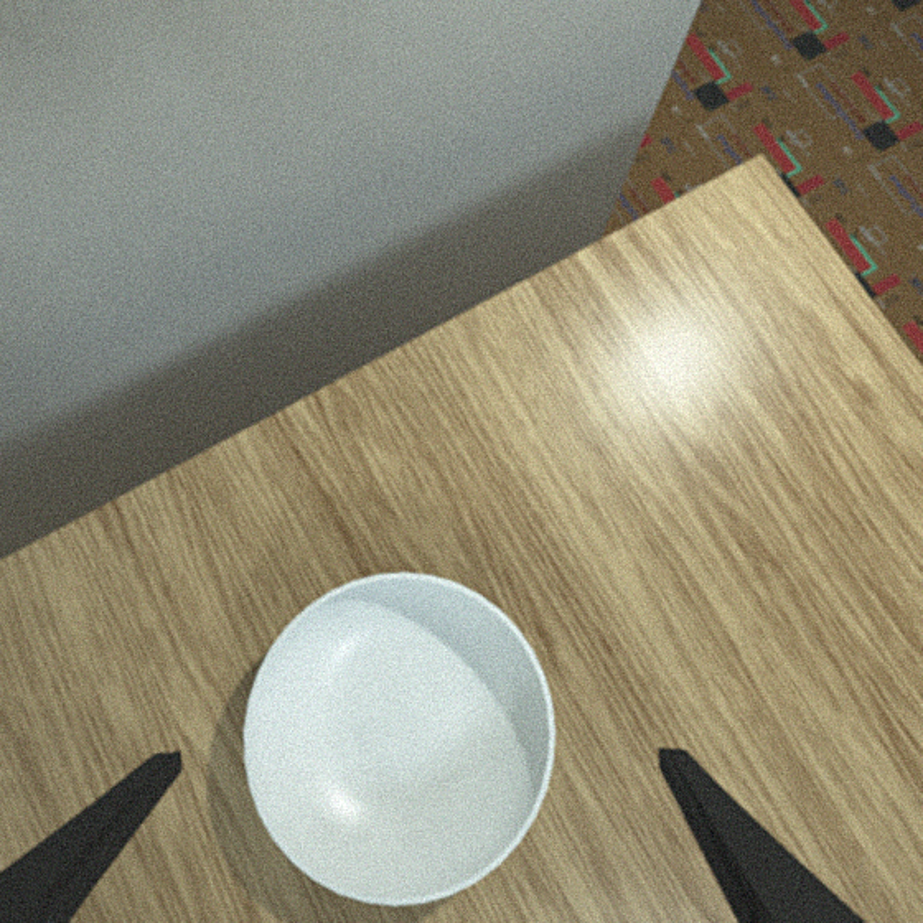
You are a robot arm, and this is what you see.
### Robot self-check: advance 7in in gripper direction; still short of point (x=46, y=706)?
Yes.

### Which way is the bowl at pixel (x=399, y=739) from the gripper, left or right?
Left.

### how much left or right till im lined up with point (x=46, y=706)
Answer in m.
Left by 0.260m.

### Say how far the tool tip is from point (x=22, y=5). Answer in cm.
31.6cm.

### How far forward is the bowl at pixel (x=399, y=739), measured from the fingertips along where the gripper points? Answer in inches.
9.5in.

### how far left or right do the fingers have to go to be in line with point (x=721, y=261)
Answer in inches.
Right by 7.8in.

